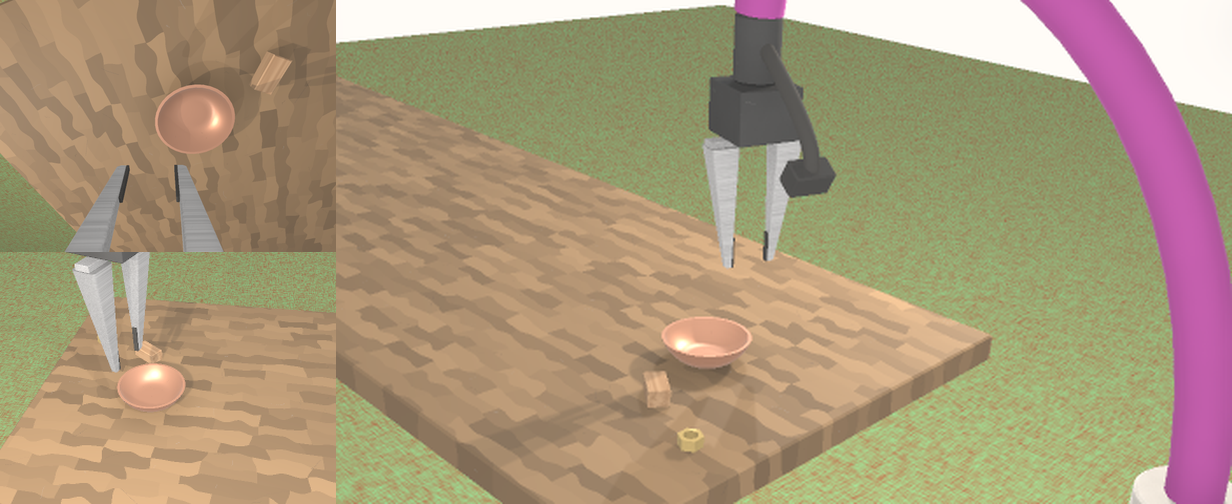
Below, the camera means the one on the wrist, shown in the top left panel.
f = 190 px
**Question:** Should you shift left or right to be lined up with the bowl?
**Answer:** right

**Question:** If we only count the gripper's forward direction, how far is the bowl from the fingertips? A rough figure will do.
**Answer:** about 88 millimeters

